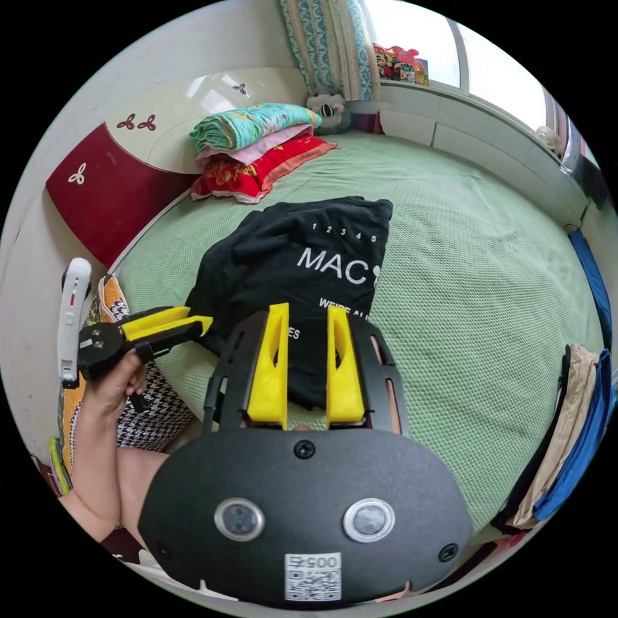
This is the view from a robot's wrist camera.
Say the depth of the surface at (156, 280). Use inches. Close to 15.0 inches.
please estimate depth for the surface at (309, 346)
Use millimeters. I'd estimate 243 millimeters.
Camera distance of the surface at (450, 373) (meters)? It's roughly 0.208 meters from the lens.
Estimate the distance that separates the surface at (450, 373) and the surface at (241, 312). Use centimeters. Around 32.7 centimeters.
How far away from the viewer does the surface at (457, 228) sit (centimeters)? Somewhere near 32.6 centimeters.
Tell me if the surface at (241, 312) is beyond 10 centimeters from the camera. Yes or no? yes
